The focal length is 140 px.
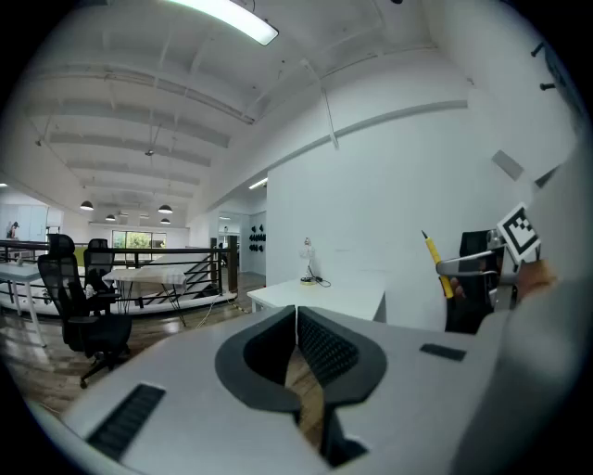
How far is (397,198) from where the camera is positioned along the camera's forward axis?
2.911 feet

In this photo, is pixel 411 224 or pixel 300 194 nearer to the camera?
pixel 411 224

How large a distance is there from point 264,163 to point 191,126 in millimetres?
2462

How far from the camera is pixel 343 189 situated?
117.0 cm

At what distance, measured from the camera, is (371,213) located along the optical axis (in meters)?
1.02

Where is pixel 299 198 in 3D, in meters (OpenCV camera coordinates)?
(0.039, -0.417, 1.488)

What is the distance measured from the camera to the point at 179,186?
479.5cm

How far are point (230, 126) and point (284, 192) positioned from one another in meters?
2.60

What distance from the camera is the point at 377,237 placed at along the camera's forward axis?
982mm

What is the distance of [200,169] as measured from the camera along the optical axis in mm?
4156

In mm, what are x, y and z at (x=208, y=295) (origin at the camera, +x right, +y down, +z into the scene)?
(-2030, 1363, 2783)

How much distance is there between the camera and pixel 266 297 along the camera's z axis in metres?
0.89

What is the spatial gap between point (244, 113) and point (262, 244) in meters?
4.14

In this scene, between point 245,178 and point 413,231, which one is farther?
point 245,178

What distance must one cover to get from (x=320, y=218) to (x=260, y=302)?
0.89 metres

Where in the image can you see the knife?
[435, 259]

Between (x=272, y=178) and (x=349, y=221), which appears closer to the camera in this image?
(x=349, y=221)

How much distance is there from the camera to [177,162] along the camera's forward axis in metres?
3.46
